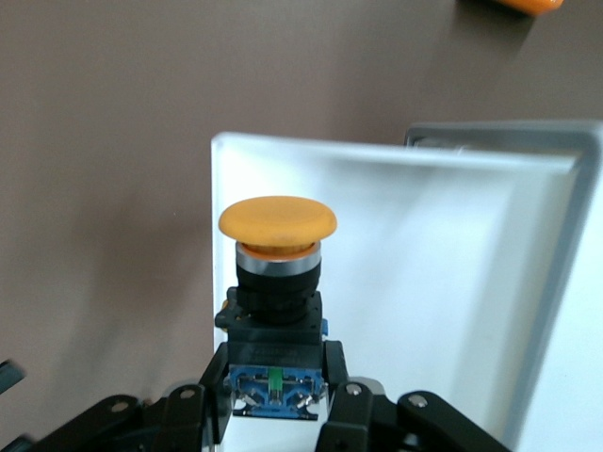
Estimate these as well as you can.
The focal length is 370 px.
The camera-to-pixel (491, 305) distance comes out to 23 cm.
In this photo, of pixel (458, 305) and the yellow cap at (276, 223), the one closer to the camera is the yellow cap at (276, 223).
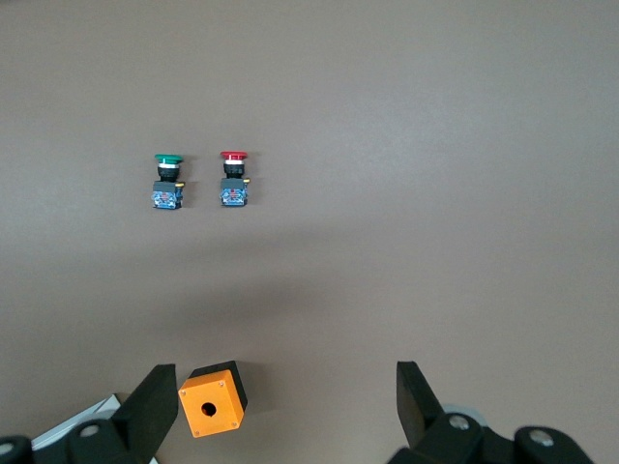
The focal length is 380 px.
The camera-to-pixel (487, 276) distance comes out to 56 cm.
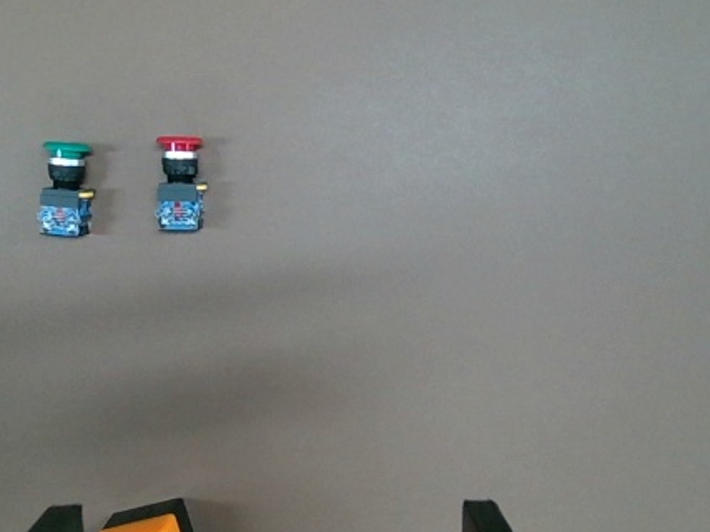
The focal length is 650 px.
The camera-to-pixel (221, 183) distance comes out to 55 cm.
